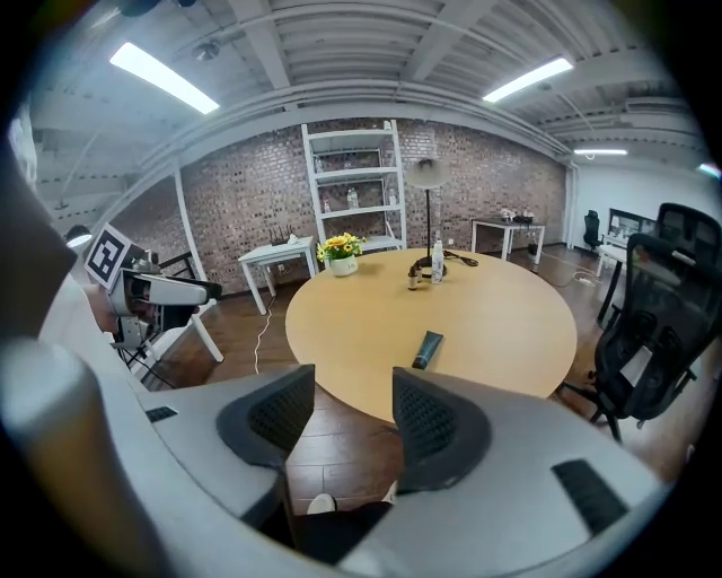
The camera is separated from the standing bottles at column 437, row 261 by 55.1 centimeters.
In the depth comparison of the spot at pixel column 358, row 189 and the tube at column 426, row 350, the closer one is the tube at column 426, row 350.
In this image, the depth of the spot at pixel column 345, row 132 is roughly 143.5 centimeters.
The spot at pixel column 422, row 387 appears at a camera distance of 7.0 centimeters.
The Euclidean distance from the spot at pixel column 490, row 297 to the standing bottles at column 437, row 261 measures 21.1 centimeters.
